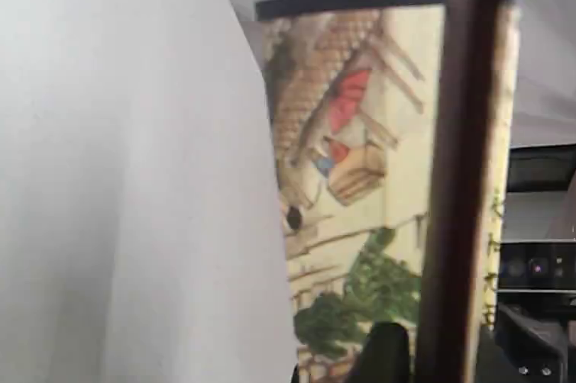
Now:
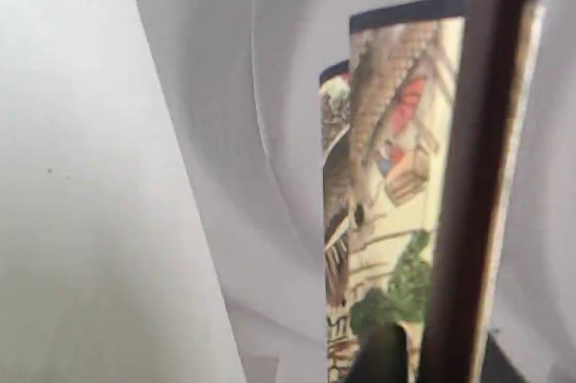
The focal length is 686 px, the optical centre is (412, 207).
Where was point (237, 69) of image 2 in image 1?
out of view
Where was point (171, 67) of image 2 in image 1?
out of view
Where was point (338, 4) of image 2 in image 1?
out of view
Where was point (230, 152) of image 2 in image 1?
out of view
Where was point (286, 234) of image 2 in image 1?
out of view
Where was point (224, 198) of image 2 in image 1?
out of view
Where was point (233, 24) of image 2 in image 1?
out of view
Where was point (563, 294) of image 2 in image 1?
out of view
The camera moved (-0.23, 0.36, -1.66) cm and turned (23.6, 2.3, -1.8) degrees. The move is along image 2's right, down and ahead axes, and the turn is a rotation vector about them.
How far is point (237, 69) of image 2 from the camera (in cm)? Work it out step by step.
Match in image 1: out of view, so can't triangulate
Depth by eye: about 130.5 cm
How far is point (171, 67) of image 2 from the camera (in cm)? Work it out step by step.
Match in image 1: out of view, so can't triangulate
Depth by eye: about 128.1 cm
